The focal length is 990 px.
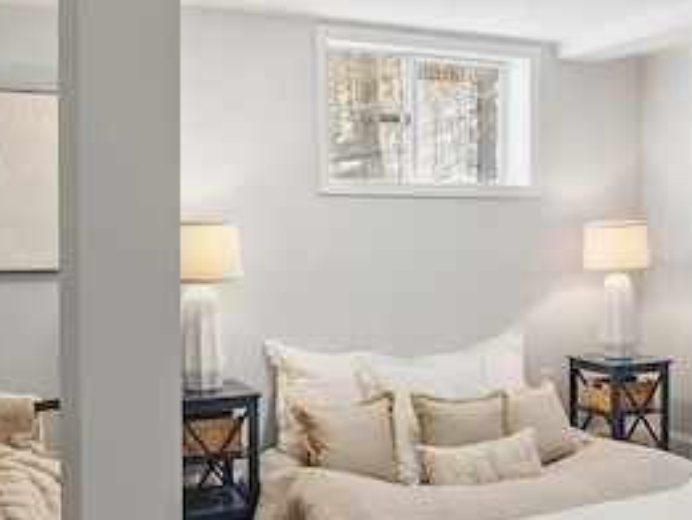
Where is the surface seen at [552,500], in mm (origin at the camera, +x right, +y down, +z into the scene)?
(824, 947, 3947)

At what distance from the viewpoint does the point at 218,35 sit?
186 inches

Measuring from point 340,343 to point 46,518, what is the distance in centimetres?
214

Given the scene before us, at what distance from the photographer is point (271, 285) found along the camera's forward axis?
489cm

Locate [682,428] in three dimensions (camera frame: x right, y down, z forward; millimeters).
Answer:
(1892, 939, 5519)

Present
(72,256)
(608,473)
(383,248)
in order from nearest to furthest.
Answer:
(72,256)
(608,473)
(383,248)

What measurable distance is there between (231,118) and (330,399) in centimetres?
142

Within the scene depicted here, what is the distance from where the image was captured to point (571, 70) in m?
5.54

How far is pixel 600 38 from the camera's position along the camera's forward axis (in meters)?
5.17

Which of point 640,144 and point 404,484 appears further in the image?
point 640,144

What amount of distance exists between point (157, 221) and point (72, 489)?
57 centimetres

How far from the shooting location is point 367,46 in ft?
16.7

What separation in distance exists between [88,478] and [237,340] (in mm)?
2858

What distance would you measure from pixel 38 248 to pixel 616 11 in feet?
9.58

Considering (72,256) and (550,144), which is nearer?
(72,256)

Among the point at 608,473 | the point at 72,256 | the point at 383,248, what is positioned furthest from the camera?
the point at 383,248

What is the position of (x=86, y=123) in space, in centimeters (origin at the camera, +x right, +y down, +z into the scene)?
(-50, -27, 194)

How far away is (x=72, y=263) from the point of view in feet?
6.56

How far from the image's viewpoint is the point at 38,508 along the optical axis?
3148 mm

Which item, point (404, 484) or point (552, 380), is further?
point (552, 380)

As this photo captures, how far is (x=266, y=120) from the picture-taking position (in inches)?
190

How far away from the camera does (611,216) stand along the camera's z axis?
5.71 metres

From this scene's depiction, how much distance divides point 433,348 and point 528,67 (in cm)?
166
